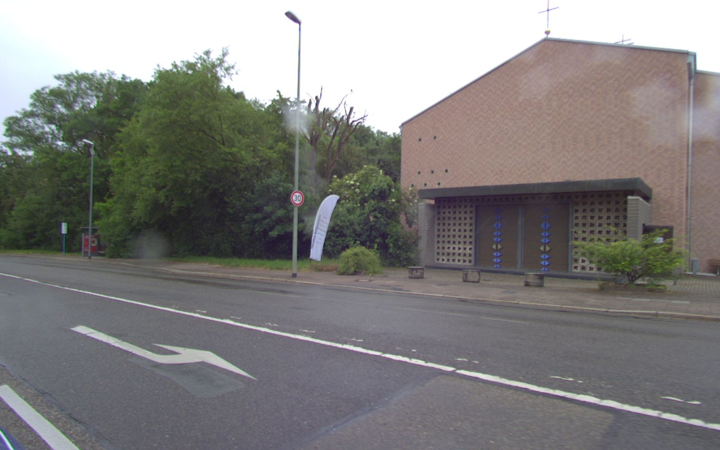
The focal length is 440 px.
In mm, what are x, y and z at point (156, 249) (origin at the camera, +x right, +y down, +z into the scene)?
(-16829, 1925, 35926)

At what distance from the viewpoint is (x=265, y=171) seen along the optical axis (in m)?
26.5

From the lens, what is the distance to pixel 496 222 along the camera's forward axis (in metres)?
21.2

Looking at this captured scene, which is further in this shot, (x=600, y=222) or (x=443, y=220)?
(x=443, y=220)

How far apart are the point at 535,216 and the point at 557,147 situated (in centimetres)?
504

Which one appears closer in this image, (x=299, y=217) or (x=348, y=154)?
(x=299, y=217)

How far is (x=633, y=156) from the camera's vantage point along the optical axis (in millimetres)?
20819

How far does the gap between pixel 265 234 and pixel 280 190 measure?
296cm

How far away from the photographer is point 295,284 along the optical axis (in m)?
16.0

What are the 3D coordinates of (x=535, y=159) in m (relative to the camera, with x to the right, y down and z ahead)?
(9.44, -3.41, 23.57)

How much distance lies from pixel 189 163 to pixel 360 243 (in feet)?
36.4

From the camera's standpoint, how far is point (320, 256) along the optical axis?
21202mm

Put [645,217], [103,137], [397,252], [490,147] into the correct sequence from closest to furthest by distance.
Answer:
[645,217], [397,252], [490,147], [103,137]

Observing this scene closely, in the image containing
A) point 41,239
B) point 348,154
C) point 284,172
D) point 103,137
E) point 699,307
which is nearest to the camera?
point 699,307

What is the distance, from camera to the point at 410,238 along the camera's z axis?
2294 centimetres

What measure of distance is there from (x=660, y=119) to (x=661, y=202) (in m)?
3.73

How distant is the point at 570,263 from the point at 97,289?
59.8ft

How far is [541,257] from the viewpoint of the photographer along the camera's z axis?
65.3ft

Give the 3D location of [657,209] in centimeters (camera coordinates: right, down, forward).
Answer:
(1367, -69, 2017)

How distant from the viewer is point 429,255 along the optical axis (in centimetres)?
2255

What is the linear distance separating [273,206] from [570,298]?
58.3 ft

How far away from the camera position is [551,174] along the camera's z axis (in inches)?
908

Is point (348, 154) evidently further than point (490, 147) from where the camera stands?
Yes
